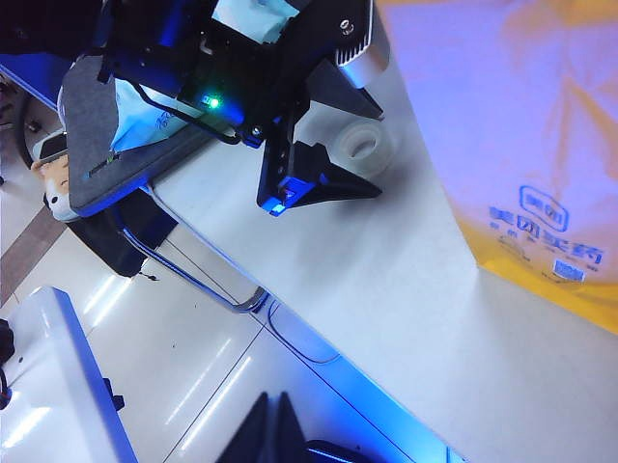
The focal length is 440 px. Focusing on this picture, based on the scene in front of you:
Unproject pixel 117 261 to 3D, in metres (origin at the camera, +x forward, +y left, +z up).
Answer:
(0.990, 0.443, -0.071)

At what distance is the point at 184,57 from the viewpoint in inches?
10.19

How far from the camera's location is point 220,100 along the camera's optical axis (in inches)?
10.93

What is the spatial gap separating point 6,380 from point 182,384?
0.994m

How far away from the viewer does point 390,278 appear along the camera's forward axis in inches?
12.07

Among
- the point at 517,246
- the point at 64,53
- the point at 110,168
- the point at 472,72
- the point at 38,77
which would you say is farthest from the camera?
the point at 38,77

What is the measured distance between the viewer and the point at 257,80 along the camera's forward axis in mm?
276

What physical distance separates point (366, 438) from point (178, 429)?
59.8 centimetres

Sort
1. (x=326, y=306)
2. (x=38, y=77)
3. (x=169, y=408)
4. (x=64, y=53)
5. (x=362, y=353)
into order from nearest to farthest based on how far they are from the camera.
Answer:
(x=64, y=53), (x=362, y=353), (x=326, y=306), (x=38, y=77), (x=169, y=408)

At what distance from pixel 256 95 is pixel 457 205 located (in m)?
0.147

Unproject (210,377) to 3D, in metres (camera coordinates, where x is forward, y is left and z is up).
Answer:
(1.349, 0.320, -0.452)

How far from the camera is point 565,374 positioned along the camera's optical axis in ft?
0.771

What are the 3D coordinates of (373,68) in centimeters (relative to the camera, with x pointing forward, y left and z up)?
(24.3, -3.2, 8.9)

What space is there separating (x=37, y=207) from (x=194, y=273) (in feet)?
3.452

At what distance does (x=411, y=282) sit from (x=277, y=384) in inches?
40.63

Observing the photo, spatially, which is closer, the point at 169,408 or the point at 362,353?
the point at 362,353

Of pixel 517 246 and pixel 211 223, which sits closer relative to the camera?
pixel 517 246

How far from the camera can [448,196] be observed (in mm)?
204

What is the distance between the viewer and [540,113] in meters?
0.119

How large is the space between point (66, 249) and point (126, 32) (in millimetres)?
2066

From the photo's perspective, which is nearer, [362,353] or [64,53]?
[64,53]

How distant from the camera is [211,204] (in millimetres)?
431

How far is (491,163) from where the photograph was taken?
0.512ft
